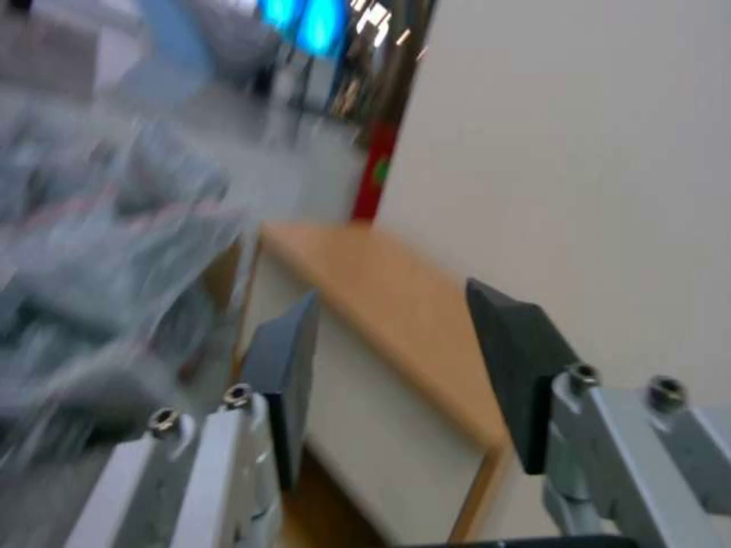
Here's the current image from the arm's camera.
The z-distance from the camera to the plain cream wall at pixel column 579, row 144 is 62.0 cm.
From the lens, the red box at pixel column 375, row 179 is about 102.6 cm away.
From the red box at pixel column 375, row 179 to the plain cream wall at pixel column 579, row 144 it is 52.6 cm.
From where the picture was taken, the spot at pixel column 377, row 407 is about 44.0 cm away.
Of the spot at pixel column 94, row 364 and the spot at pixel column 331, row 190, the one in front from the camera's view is the spot at pixel column 94, row 364.
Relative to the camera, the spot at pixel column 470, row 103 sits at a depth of 71.6 cm.
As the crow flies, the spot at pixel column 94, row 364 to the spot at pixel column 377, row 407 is 50.6 cm.
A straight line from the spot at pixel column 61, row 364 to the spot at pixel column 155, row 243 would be 25.9 cm long.
